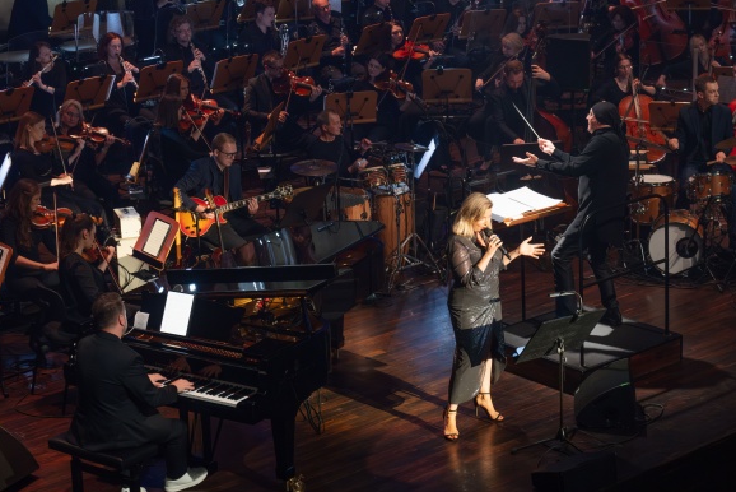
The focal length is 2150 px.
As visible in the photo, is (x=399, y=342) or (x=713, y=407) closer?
(x=713, y=407)

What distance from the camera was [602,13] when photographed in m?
25.0

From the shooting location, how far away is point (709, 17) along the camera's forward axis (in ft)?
81.2

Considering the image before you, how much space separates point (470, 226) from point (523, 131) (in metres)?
9.14

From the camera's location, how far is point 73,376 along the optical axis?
1229 cm

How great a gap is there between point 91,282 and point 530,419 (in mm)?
3033

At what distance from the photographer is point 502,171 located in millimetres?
19483

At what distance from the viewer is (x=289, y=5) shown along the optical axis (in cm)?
2484

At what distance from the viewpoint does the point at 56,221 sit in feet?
51.1

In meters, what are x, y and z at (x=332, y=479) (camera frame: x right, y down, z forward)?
(-0.19, 1.29, 11.85)

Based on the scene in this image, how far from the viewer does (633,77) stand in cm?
2233

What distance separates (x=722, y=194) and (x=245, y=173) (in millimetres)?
6134

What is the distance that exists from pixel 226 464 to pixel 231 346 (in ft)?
3.89

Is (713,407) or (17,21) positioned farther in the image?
(17,21)

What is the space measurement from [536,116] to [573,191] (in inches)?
72.1

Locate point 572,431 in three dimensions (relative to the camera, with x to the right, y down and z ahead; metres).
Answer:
(1.19, 1.08, 12.57)

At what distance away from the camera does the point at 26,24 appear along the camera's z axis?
78.4ft

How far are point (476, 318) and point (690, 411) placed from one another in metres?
1.71

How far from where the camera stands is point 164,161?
19.2 m

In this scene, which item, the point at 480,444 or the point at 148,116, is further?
the point at 148,116

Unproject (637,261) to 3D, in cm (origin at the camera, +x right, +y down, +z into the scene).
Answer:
(225, 13, 1795)

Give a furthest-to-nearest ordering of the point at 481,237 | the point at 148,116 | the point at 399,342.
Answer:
the point at 148,116 → the point at 399,342 → the point at 481,237

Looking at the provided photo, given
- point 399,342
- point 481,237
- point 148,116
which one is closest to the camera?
point 481,237
